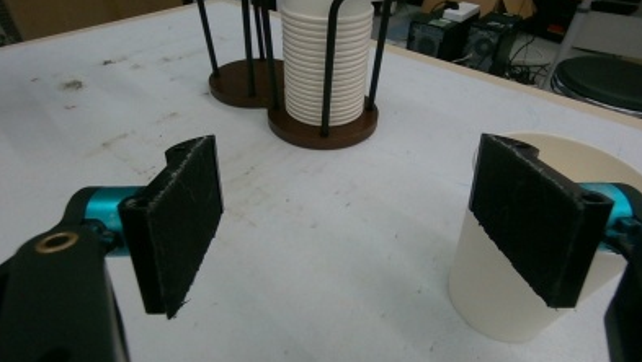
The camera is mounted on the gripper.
Pixel 402,181: less than 210 mm from camera? (Y/N)
Answer:
N
In this picture, how far from the camera is pixel 526,114 (mm)?
Answer:
367 mm
With pixel 412,212 as zero, what's the depth of pixel 433,152 (mm)?
Answer:
56 mm
Please tell me whether pixel 451,225 or pixel 240,43 is farther from the camera.
Answer:
Pixel 240,43
From pixel 451,225, how far is pixel 296,22 (mm)?
Answer:
190 mm
Depth of pixel 296,22 from the viewer (mm)?
Answer:
270 mm
